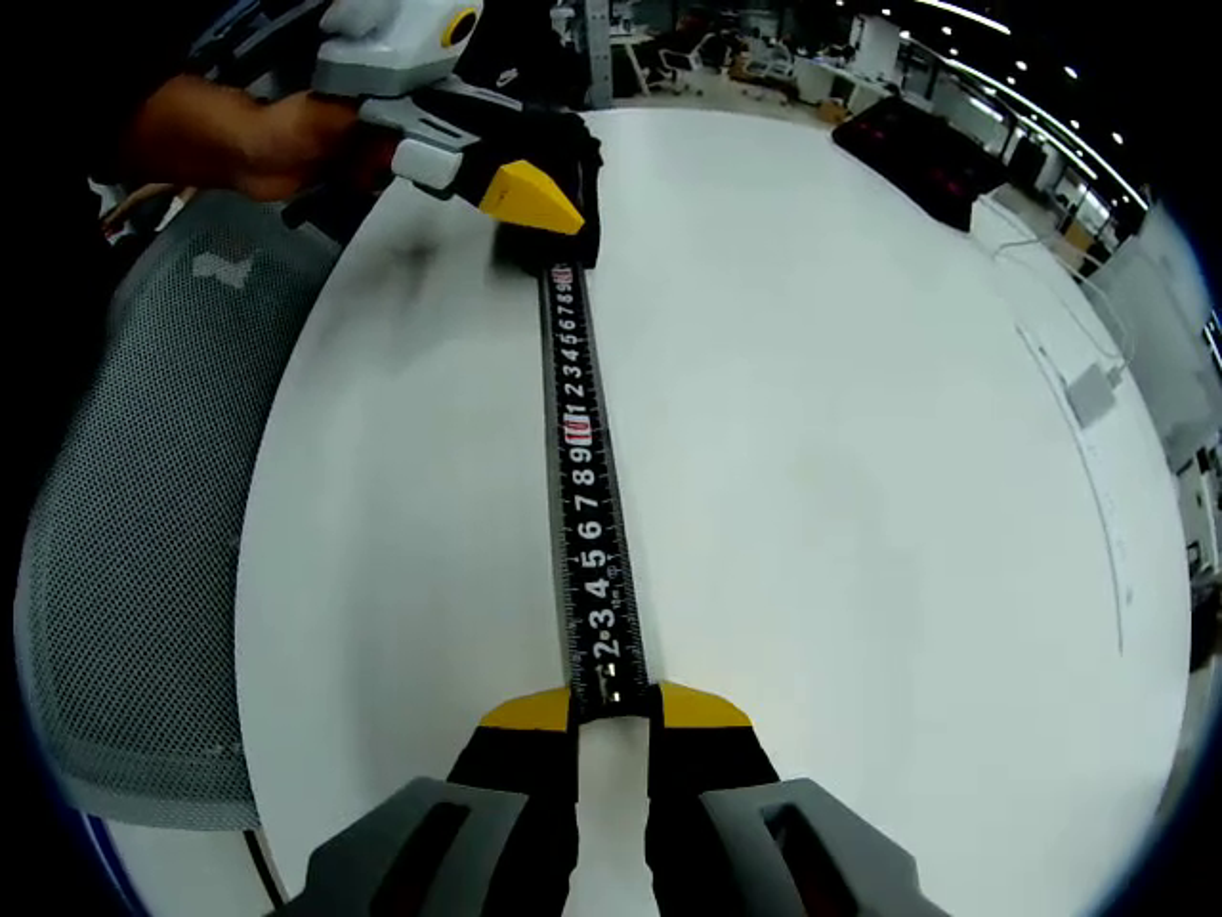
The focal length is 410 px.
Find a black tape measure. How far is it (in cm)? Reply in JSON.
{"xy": [608, 679], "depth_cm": 10.6}
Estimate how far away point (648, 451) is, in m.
0.153
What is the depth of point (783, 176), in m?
0.234
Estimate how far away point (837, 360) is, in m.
0.166
